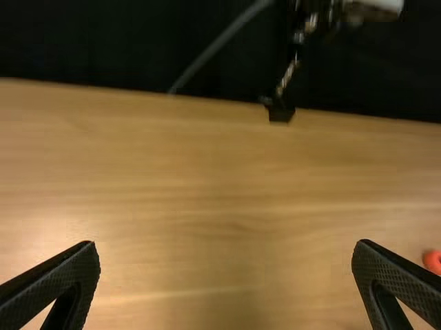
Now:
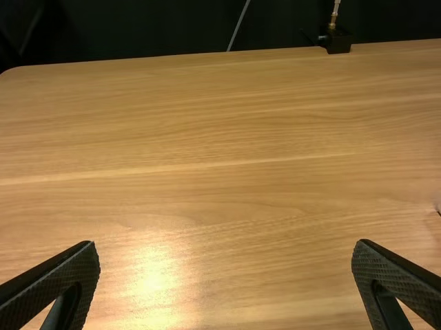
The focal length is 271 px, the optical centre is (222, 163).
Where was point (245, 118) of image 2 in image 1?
[175, 222]
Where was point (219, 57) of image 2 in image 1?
[159, 106]
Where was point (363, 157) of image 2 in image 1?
[272, 289]
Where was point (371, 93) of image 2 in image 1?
[295, 193]
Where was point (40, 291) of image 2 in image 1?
on the gripper
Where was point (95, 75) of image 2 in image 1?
[0, 113]
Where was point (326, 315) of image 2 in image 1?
out of view
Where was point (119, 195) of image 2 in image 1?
out of view
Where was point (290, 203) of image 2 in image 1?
out of view
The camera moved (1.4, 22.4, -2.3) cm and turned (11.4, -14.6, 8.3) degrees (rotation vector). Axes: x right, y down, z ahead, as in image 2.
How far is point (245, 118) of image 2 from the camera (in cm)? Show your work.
Same point in image 1: (175, 222)
Lens distortion: small
Corrected for the turn = (175, 222) rotated by (-11.4, 14.6, -8.3) degrees = (257, 283)
Disparity in y = 283 − 118 = 165 px
Pixels from centre = 283 − 163 = 120 px
Depth = (focal length × move down − pixels from centre × move ahead) / disparity = (271 × 22.4 − 120 × (-2.3)) / 165 = (6070.4 − (-276)) / 165 = 6346.4 / 165 = 38.5 cm
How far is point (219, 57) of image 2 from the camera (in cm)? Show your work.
Same point in image 1: (159, 106)
Lens distortion: small
Corrected for the turn = (159, 106) rotated by (-11.4, 14.6, -8.3) degrees = (226, 166)
Disparity in y = 166 − 57 = 109 px
Pixels from centre = 166 − 163 = 3 px
Depth = (focal length × move down − pixels from centre × move ahead) / disparity = (271 × 22.4 − 3 × (-2.3)) / 109 = (6070.4 − (-6.9)) / 109 = 6077.3 / 109 = 55.8 cm
